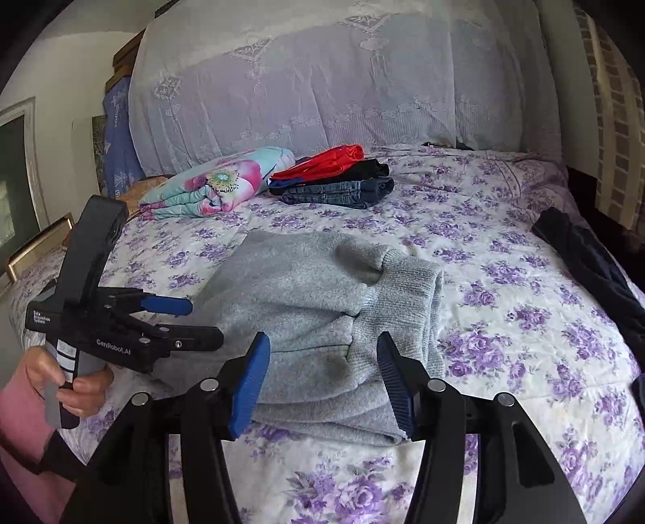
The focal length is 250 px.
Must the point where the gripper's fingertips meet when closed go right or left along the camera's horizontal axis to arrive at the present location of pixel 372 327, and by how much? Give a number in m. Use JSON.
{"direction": "right", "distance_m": 0.029}

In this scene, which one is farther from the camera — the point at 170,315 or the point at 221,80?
the point at 221,80

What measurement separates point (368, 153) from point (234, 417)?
82.1 cm

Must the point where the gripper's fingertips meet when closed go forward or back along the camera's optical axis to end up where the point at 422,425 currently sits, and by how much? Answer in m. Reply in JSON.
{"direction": "back", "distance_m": 0.068}

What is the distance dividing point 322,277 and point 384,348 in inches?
3.96

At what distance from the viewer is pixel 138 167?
1042 mm

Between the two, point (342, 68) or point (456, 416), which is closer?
point (456, 416)

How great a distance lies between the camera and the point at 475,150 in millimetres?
635

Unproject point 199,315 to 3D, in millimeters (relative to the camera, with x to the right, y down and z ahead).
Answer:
(-110, 36, 198)

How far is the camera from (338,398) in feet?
0.44

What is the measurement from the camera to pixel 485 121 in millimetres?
560

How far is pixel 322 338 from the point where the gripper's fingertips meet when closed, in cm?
1.8

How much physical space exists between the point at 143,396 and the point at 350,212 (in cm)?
51.8

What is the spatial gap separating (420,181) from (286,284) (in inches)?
23.28

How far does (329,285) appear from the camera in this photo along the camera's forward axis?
0.18m

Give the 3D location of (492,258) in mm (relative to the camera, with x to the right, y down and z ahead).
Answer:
(268, -26, 329)

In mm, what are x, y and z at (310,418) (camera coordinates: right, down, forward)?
(-8, 89, 136)

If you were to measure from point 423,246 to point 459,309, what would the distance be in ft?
0.52

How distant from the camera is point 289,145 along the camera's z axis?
2.801ft

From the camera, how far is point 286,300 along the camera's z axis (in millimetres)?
172

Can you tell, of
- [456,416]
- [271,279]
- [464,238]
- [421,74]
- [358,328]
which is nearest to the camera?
[456,416]

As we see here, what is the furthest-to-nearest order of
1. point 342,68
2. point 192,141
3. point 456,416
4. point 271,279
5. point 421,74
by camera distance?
point 192,141 → point 342,68 → point 421,74 → point 271,279 → point 456,416

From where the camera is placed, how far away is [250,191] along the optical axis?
647mm

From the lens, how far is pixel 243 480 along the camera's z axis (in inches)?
4.52

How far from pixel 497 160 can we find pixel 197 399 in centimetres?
86.9

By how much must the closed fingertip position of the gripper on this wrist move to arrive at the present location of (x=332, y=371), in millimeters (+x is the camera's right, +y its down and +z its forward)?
(4, 19, 6)

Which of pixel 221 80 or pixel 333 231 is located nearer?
pixel 333 231
